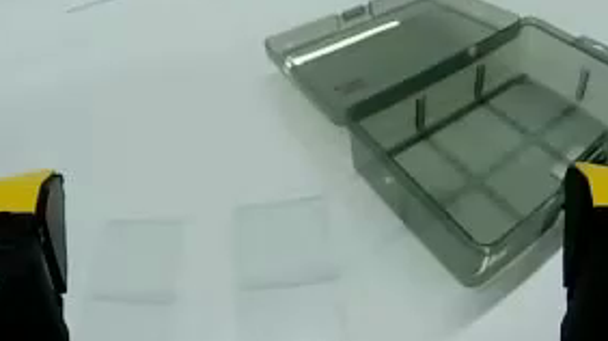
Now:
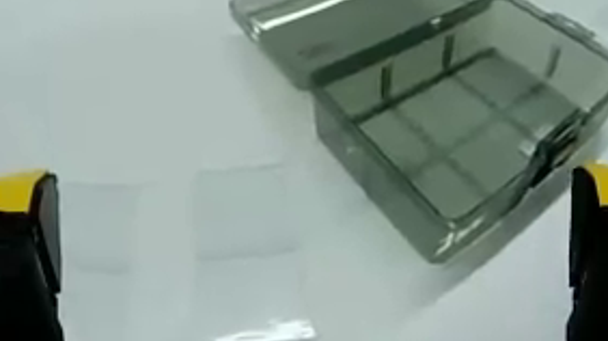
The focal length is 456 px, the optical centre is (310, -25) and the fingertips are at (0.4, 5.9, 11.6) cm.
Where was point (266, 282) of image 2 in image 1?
[306, 310]
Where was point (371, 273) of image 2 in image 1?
[409, 298]
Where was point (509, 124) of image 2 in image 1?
[541, 148]
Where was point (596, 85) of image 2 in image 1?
out of view
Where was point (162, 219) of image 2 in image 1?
[203, 251]
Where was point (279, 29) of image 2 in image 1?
[312, 63]
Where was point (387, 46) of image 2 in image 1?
[420, 78]
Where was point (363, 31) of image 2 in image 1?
[397, 65]
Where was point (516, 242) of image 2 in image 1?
[550, 263]
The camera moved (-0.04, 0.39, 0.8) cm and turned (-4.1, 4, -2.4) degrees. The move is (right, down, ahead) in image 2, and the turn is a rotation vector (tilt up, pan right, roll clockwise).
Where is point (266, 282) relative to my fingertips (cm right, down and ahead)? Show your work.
Match in image 1: (306, 310)
Lens distortion: too large to triangulate
Estimated depth ~ 17.6 cm
Right of the camera ~ -2.1 cm
Down from the camera ~ 14.3 cm
From the fingertips = (right, down, depth) - fingertips = (-2.1, 14.3, 17.6) - (0.4, 5.9, 11.6) = (-2.5, 8.4, 6.0) cm
Between the fingers? no
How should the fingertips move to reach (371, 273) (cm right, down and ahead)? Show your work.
Match in image 1: (409, 298)
Lens distortion: too large to triangulate
Estimated depth ~ 17.8 cm
Right of the camera ~ 2.9 cm
Down from the camera ~ 13.9 cm
From the fingertips = (right, down, depth) - fingertips = (2.9, 13.9, 17.8) - (0.4, 5.9, 11.6) = (2.5, 8.0, 6.2) cm
Between the fingers? no
